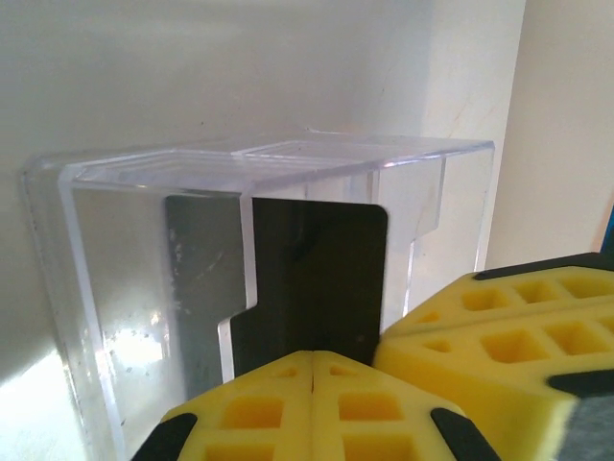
which is deeper pixel 122,109 or pixel 555,72
pixel 555,72
What's the range from the camera to pixel 156,378 in centimeters? No need to be exact. Leave out the unit.
11
Which object, pixel 147,124 or pixel 523,369, has more distance to the camera?
pixel 147,124
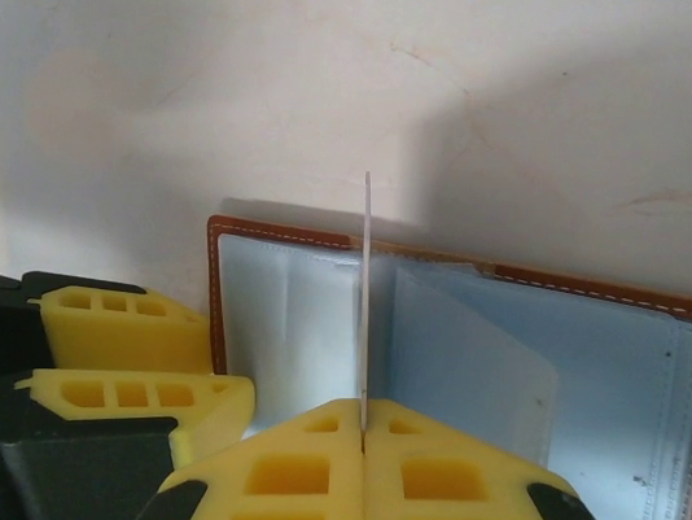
which is deeper pixel 232,453 or pixel 83,29
pixel 83,29
What's the range from the camera to pixel 105,134 in centimeters? No need to be exact. Leave out the unit.
22
Which object, pixel 53,374 or pixel 35,56, has more distance to the camera?
pixel 35,56
